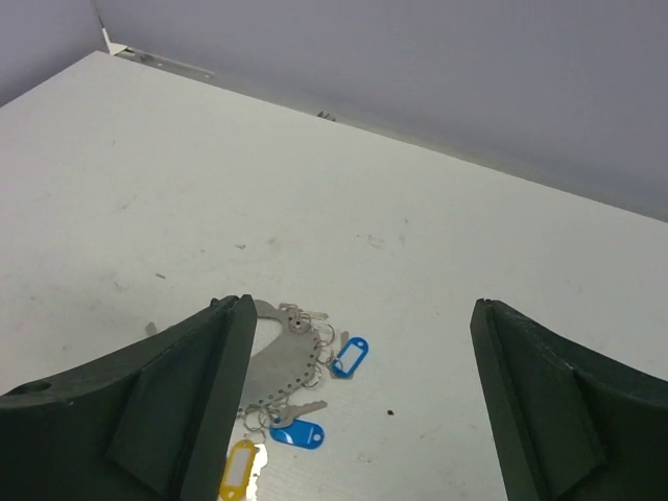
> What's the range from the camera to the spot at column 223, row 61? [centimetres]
The spot at column 223, row 61 sits about 78.7 cm away.
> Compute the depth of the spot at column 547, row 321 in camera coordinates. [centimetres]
Roughly 48.6 cm from the viewpoint.
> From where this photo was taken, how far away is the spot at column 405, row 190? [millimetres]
It's roughly 618 mm from the lens.
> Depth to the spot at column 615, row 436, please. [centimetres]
Somewhere near 6.2 cm.
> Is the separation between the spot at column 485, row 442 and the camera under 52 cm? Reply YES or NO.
YES
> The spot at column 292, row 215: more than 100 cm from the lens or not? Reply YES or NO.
NO
